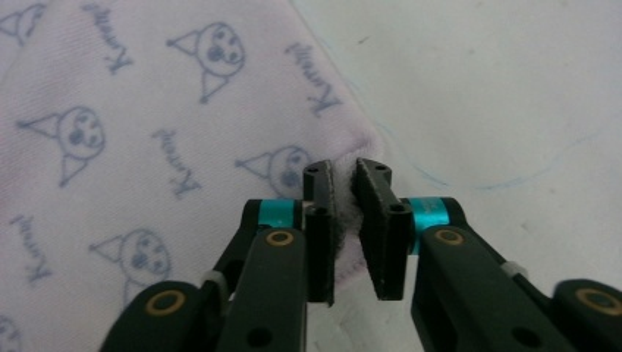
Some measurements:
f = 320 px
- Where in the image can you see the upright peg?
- This image doesn't seem to have an upright peg in it.
- I'd like the distance from the camera to the towel @ column 147, row 110.
- 12.2 cm
- How far away does the spot at pixel column 21, row 319 sit from the point where this was shot?
- 11.8 cm
